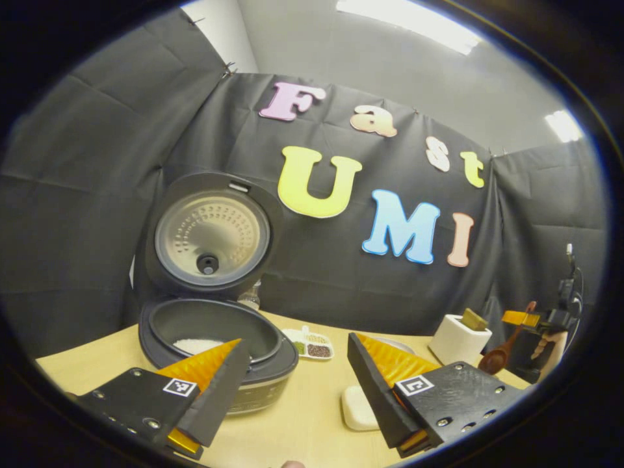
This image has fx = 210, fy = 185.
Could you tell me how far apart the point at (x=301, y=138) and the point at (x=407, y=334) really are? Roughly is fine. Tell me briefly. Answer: Around 128 cm, point to point.
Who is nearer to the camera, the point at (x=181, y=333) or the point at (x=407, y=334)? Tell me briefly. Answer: the point at (x=181, y=333)
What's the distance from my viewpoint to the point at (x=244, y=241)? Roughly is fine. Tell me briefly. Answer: It's about 41 cm away.
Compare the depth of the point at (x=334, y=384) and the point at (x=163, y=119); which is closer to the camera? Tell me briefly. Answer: It's the point at (x=334, y=384).
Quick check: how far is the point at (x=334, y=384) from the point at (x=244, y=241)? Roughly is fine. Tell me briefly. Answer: I get 45 cm.
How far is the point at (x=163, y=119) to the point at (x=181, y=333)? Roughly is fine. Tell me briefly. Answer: 96 cm
